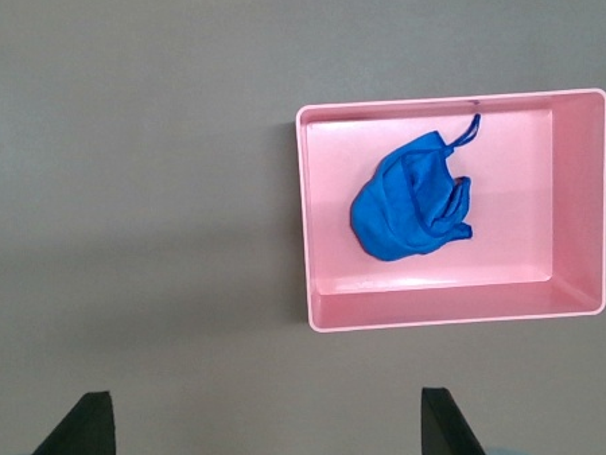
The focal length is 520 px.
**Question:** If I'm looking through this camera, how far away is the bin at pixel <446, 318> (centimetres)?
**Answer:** It's about 57.7 centimetres away.

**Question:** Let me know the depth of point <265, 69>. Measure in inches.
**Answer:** Its depth is about 24.0 inches.

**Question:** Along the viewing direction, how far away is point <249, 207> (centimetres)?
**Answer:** Maybe 64.0 centimetres.

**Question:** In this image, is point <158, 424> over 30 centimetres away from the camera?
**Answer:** yes

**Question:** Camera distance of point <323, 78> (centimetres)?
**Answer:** 61.3 centimetres from the camera.

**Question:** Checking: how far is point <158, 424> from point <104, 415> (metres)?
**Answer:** It's about 0.597 metres.

